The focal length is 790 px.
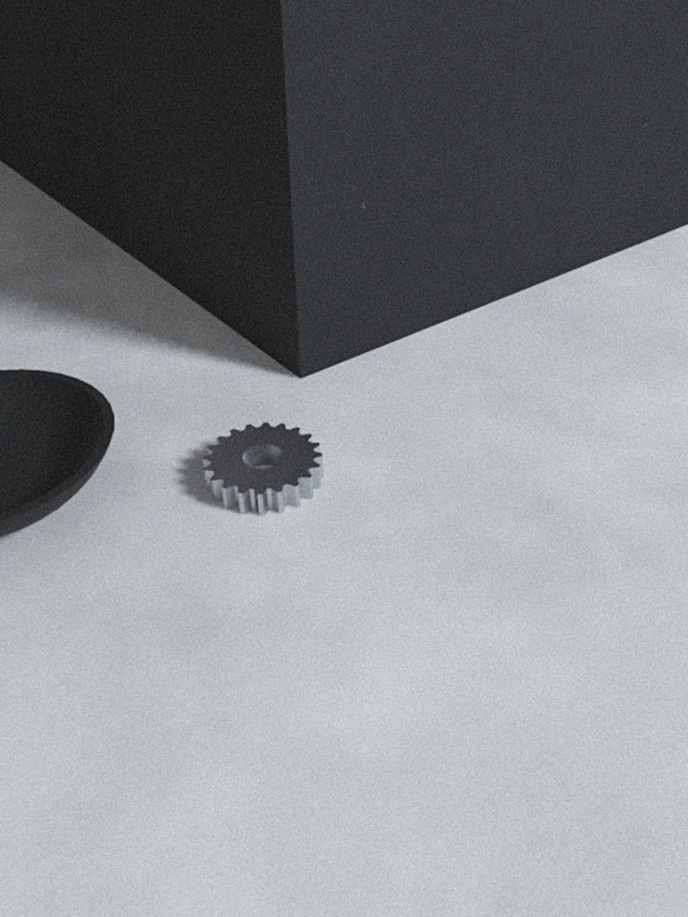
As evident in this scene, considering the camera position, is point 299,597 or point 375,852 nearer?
point 375,852

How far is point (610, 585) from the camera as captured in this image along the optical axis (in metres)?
0.204

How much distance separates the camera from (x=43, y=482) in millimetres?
233

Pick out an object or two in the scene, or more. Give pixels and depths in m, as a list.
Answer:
- gear (263,484): 0.225 m

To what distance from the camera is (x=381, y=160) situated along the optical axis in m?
0.260

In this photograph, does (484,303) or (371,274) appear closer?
(371,274)

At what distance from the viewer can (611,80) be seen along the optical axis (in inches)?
12.19

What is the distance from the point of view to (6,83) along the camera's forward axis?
1.398 feet

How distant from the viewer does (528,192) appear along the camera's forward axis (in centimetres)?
31.2

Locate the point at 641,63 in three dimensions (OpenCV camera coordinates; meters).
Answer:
(0.119, -0.157, 0.316)

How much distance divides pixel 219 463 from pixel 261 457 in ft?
0.049

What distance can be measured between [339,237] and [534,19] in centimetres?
10.1

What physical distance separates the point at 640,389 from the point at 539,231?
0.293 feet

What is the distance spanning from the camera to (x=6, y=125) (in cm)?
45.5

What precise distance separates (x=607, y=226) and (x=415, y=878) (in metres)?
0.296

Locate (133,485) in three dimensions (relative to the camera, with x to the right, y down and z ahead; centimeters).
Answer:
(-6.3, 0.8, 23.8)

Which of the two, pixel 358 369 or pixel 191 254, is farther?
pixel 191 254

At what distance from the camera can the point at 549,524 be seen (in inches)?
8.75
